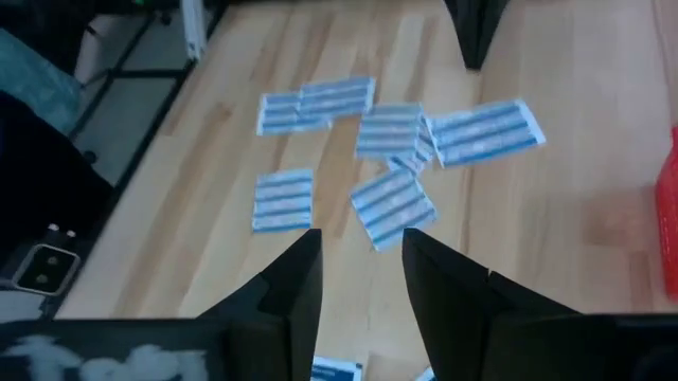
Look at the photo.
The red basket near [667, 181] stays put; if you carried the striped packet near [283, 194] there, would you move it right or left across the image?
right

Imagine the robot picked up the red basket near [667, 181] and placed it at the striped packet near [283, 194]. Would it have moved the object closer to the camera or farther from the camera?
farther

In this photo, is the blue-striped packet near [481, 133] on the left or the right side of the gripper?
right

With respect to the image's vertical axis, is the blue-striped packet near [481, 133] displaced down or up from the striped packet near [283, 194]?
up

